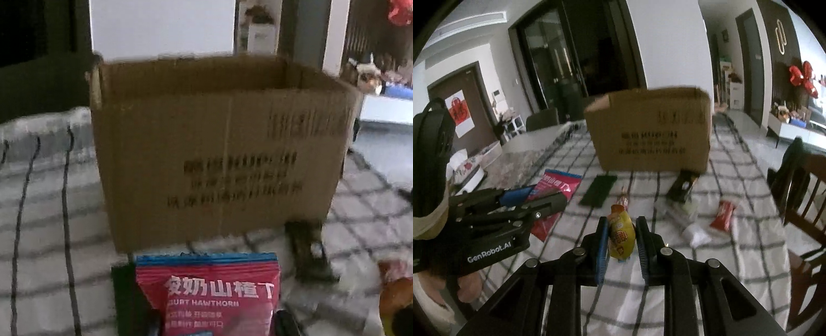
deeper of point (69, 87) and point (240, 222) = point (69, 87)
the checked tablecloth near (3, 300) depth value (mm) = 252
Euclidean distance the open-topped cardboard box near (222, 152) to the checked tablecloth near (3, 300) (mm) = 240
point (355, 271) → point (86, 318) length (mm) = 252
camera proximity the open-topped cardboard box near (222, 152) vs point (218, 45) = open-topped cardboard box near (222, 152)
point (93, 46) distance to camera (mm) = 1280
